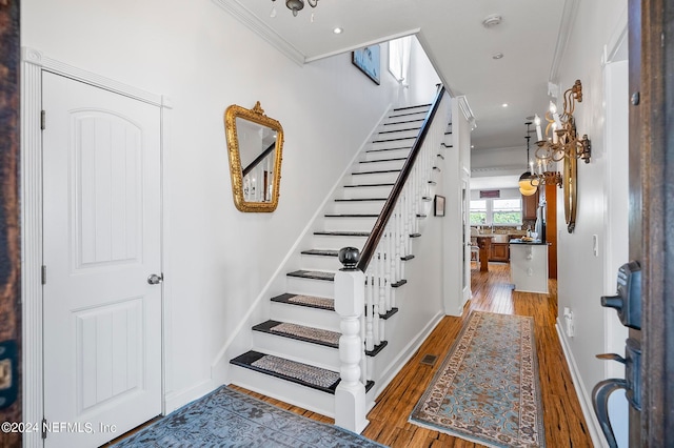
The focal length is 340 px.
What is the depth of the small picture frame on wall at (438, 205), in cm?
434.4
